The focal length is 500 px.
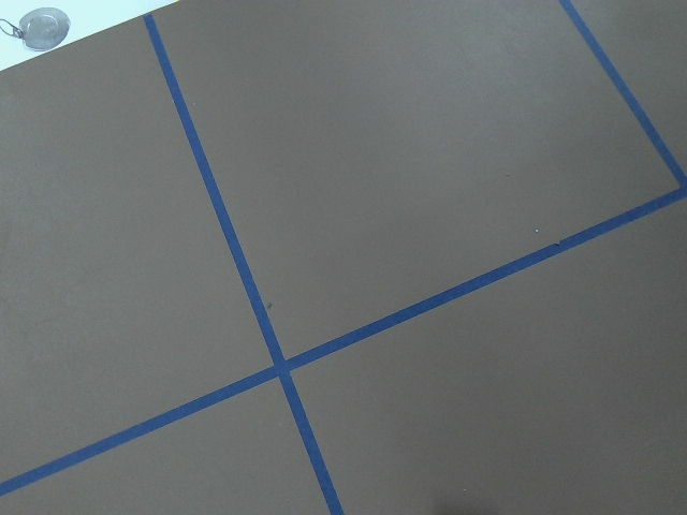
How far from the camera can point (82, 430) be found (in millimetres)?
425

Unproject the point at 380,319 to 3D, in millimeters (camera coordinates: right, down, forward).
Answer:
(32, 52, 438)

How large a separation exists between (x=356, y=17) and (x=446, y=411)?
39.7 cm

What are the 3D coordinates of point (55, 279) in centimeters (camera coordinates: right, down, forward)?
(-26.6, 1.8, 46.0)

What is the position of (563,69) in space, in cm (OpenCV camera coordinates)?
(21.6, -18.8, 49.0)

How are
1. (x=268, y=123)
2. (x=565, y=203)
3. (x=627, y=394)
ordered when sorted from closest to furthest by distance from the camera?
(x=627, y=394), (x=565, y=203), (x=268, y=123)

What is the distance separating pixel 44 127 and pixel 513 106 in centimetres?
46.6

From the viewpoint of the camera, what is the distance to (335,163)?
47.6cm

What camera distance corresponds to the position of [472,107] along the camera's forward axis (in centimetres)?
48.4

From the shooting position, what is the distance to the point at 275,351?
435 millimetres

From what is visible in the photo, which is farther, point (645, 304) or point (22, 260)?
point (22, 260)

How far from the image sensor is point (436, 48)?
19.75 inches

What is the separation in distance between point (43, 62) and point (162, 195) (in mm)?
207

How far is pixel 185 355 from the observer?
1.434ft

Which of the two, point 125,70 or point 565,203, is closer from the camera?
point 565,203

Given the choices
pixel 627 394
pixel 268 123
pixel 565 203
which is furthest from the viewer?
pixel 268 123

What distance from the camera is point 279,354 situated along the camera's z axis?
0.434 meters

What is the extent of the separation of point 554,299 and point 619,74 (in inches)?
9.38

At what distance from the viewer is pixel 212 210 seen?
0.470m

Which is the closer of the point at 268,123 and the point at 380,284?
the point at 380,284

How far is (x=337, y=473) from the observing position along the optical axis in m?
0.408

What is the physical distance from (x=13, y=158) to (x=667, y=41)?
66.0cm

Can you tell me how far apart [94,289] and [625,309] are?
472mm
